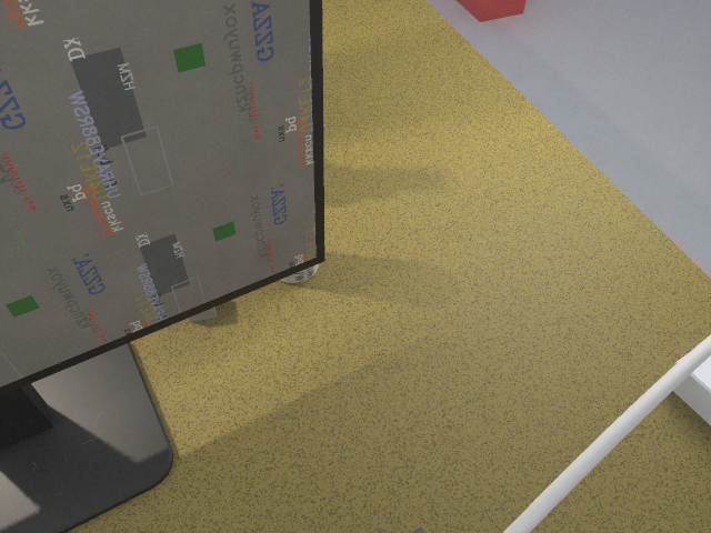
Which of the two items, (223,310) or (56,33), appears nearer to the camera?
(56,33)

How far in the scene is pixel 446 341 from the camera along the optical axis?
1.970 feet

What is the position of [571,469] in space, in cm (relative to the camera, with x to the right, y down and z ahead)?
(9.8, 9.2, 26.8)

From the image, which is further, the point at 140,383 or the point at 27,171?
the point at 140,383

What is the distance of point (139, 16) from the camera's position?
0.30m

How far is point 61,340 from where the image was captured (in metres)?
0.44

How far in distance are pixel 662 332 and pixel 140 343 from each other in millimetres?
534

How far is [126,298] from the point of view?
0.44 meters

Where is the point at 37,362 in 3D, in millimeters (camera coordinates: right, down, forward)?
(-236, 71, 439)

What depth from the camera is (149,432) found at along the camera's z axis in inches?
20.39

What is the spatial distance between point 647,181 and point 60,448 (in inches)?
85.78

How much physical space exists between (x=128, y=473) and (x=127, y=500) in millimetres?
21

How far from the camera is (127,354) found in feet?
1.86

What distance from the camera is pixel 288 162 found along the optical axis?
430 millimetres

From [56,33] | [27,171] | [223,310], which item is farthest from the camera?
[223,310]

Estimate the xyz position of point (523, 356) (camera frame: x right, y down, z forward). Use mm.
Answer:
(168, 91, 592)

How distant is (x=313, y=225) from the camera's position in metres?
0.50

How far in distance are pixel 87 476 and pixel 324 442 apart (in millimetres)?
200

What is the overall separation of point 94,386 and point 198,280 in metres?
0.17

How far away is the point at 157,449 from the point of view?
0.51 metres

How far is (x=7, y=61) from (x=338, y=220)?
0.45 meters

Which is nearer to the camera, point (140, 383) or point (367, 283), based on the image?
point (140, 383)

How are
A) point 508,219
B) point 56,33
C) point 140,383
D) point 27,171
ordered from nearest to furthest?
point 56,33
point 27,171
point 140,383
point 508,219
